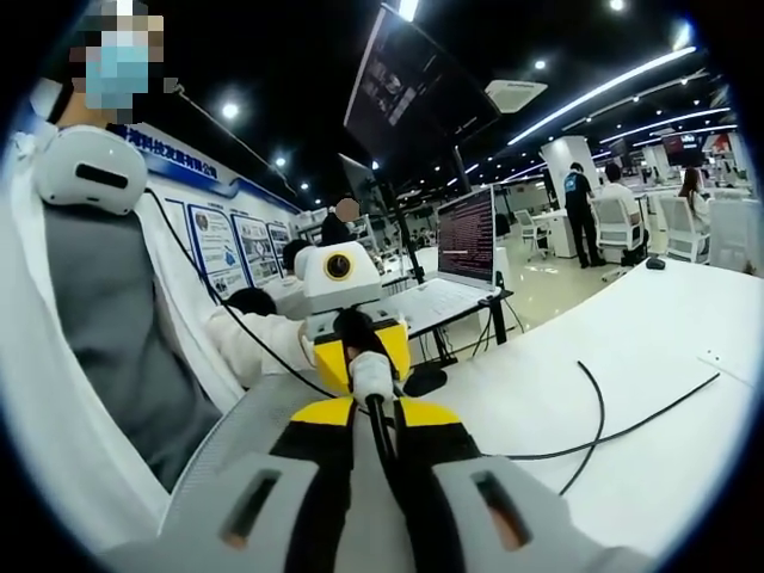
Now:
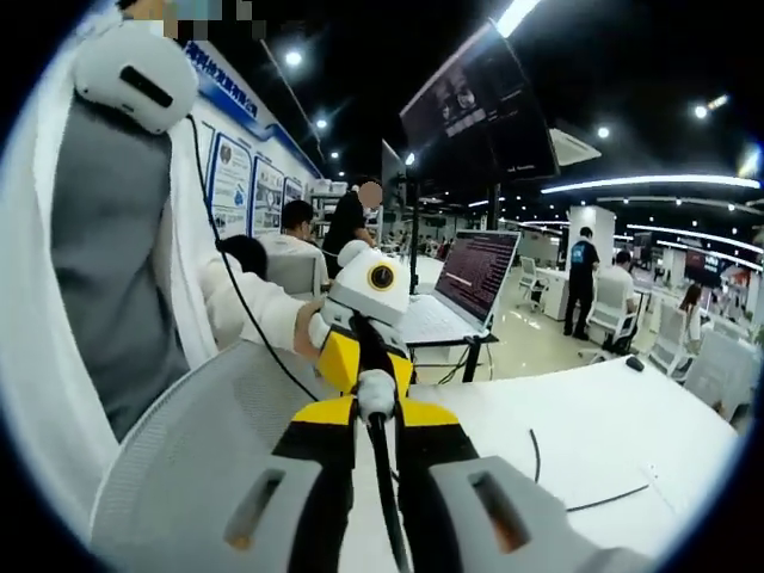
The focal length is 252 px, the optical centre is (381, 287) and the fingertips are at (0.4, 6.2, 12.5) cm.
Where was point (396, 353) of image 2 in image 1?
[386, 326]
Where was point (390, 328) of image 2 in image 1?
[377, 303]
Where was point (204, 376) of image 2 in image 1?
[239, 415]
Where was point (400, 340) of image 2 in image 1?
[390, 311]
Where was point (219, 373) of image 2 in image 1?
[252, 409]
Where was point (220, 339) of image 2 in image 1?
[247, 381]
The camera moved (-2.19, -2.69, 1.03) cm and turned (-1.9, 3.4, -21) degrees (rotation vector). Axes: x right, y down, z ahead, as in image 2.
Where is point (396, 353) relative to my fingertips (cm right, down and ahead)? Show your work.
In image 1: (386, 326)
Lens distortion: small
With the camera's turn undone = (386, 326) rotated by (1.9, -3.4, 21) degrees = (359, 314)
Disparity in y = 314 - 353 = -39 px
Pixels from centre = 314 - 287 = 27 px
Depth = (focal length × move down - pixels from centre × move ahead) / disparity = (252 × (-2.69) - 27 × 1.03) / (-39) = (-677.88 - 27.81) / (-39) = -705.69 / (-39) = 18.1 cm
Right of the camera ≈ 1.1 cm
Down from the camera ≈ 4.9 cm
From the fingertips = (right, down, depth) - fingertips = (1.1, 4.9, 18.1) - (0.4, 6.2, 12.5) = (0.7, -1.3, 5.6) cm
If I closed now, would that point be between the fingertips? no
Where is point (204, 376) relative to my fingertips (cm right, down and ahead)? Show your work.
In image 1: (239, 415)
Lens distortion: too large to triangulate
Depth by eye ≈ 19.9 cm
Right of the camera ≈ -18.1 cm
Down from the camera ≈ 9.1 cm
From the fingertips = (right, down, depth) - fingertips = (-18.1, 9.1, 19.9) - (0.4, 6.2, 12.5) = (-18.5, 2.9, 7.4) cm
If I closed now, would that point be between the fingertips? no
